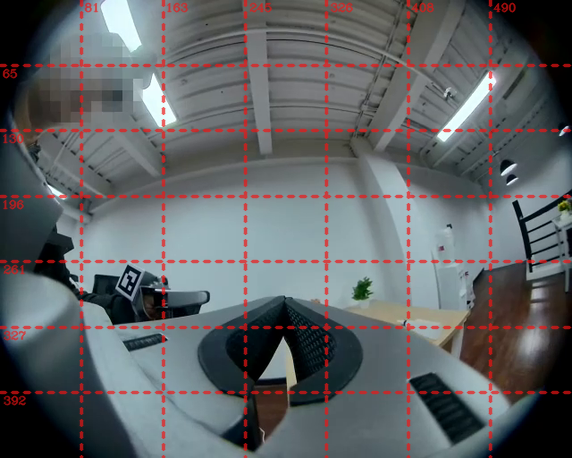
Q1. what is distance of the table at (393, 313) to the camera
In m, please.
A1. 0.82 metres.

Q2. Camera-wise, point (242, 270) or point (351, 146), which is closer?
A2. Point (242, 270).

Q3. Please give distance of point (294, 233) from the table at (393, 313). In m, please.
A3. 1.28 metres.

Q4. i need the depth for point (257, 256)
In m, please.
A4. 1.52 metres.

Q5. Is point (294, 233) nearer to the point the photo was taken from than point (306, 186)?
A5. Yes.

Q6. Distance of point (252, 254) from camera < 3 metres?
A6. Yes.

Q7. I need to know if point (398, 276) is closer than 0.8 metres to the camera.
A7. No.

